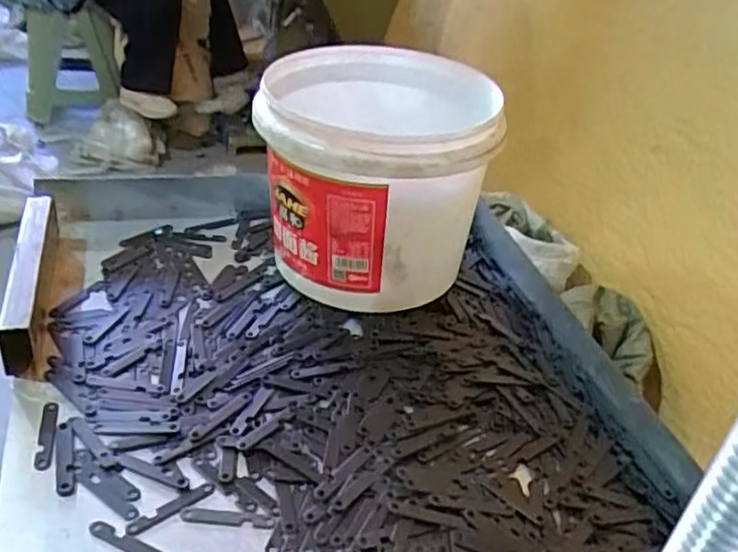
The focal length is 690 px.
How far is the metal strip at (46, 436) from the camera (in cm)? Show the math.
Edges: (52, 402), (41, 471)
Physical size ≈ 4.2 cm
Size in pixels = √((52 − 41)² + (471 − 402)²) = 70 px
Depth = focal length × physical size ÷ size in pixels = 690 × 4.2 ÷ 70 = 41.4 cm
